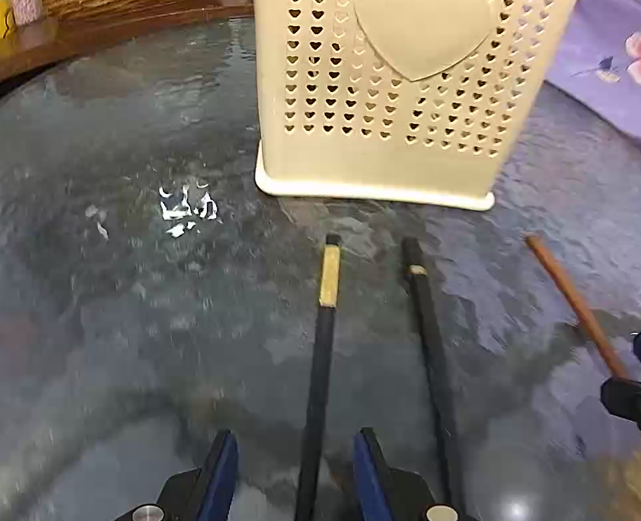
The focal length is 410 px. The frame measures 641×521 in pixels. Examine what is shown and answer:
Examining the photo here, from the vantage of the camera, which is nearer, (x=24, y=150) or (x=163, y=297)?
(x=163, y=297)

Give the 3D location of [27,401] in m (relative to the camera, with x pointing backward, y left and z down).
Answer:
(-0.123, 0.115, 0.050)

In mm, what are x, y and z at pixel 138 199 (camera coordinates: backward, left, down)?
(-207, 98, -36)

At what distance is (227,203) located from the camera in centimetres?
20.8

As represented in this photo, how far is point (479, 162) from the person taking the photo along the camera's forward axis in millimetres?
200

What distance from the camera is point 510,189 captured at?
24.8 cm

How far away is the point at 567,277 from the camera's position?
0.197 m

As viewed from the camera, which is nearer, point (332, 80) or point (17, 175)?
point (332, 80)

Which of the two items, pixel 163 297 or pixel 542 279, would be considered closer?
pixel 163 297

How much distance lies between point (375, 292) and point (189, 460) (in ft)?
0.333

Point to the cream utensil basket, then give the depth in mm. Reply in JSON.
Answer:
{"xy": [405, 72], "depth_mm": 162}

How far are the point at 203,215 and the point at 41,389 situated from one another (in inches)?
4.48

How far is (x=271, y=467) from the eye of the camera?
0.119 m

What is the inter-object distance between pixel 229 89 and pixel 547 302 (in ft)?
0.914

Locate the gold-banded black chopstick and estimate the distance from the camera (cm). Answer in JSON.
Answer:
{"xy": [322, 365], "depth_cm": 14.8}

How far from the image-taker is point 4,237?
0.603ft

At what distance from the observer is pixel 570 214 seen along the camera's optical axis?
0.794ft

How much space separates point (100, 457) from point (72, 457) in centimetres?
1.2

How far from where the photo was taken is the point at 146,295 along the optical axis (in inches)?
6.42

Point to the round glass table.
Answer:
(32,319)
